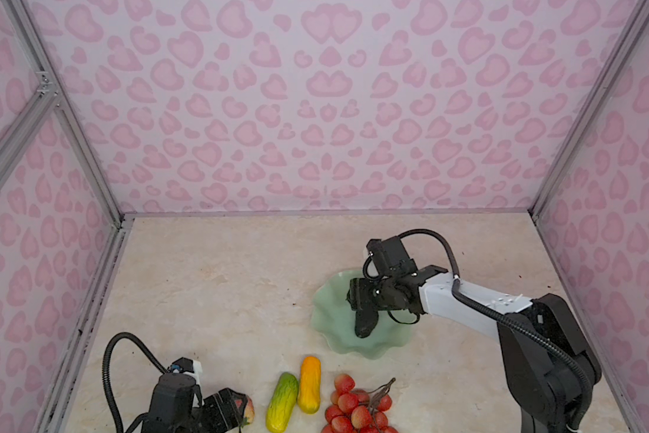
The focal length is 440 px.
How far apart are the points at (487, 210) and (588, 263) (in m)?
0.290
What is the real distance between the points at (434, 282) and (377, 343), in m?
0.308
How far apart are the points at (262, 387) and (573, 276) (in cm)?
83.7
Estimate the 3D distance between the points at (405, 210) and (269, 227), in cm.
39.3
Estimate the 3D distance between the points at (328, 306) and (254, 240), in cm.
30.2
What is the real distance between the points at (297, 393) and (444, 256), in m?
0.532
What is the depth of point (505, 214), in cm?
124.4
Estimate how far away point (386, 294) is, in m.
0.827
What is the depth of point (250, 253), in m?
1.154
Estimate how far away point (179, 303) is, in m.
1.056
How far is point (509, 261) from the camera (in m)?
1.125
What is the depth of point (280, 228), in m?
1.207
